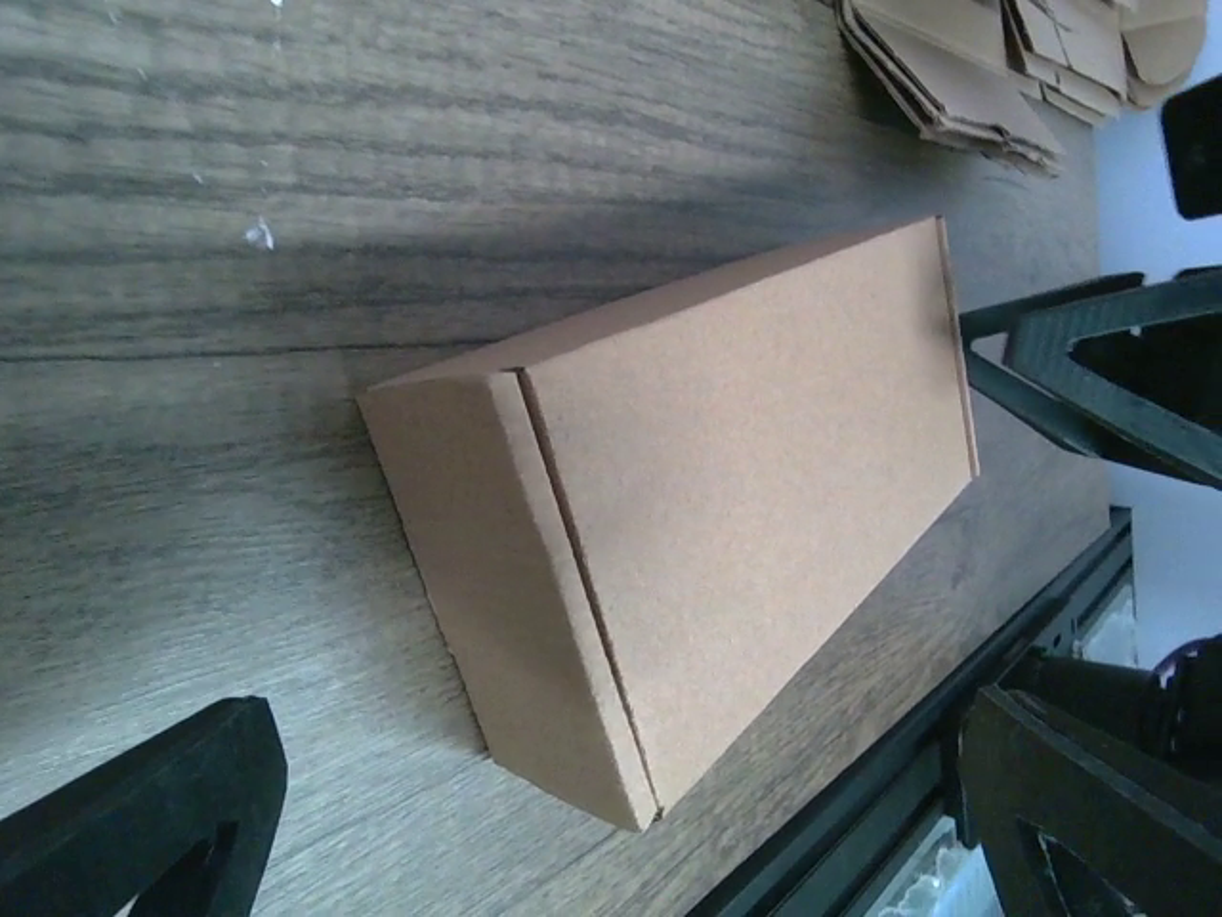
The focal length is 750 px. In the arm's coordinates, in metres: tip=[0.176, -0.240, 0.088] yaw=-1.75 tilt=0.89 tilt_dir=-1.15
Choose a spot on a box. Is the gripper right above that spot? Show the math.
Box: pixel (655, 488)
Going straight down, the gripper lands at: (341, 643)
Error right in the image ≈ 0.037 m
Error up in the image ≈ 0.031 m
Image right, in the arm's axes = (cos(yaw), sin(yaw)) = (cos(-1.75), sin(-1.75)) = (-0.178, -0.984)
Image up, in the arm's axes = (-sin(yaw), cos(yaw)) = (0.984, -0.178)
Move = error right × image right + error up × image up = 0.037 × (-0.178, -0.984) + 0.031 × (0.984, -0.178) = (0.024, -0.042) m
Target = tip + move = (0.176, -0.240) + (0.024, -0.042) = (0.200, -0.282) m
Distance to move = √(0.024² + (-0.042)²) = 0.048 m
Lined up (within 0.02 m)? 0.048 ≥ 0.02, so no
